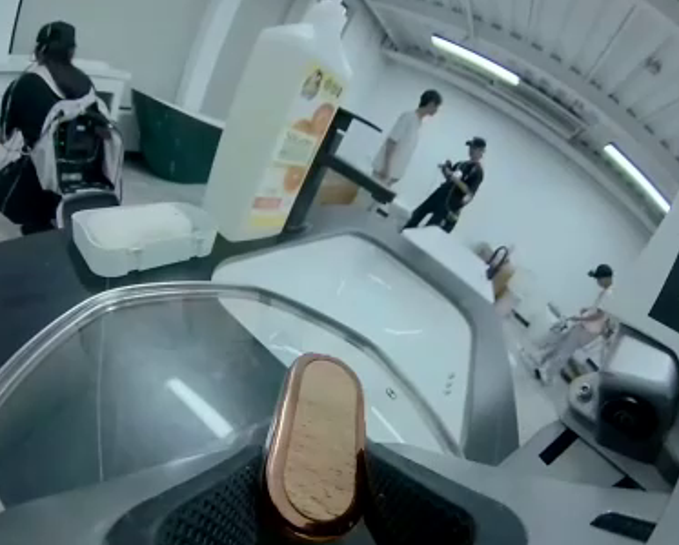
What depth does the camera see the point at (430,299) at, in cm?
49.5 cm
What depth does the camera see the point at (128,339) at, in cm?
14.1 cm
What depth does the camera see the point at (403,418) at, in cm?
20.1 cm
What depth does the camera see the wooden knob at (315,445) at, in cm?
8.6 cm
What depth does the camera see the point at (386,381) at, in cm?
22.7 cm
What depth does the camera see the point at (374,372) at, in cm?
23.0 cm
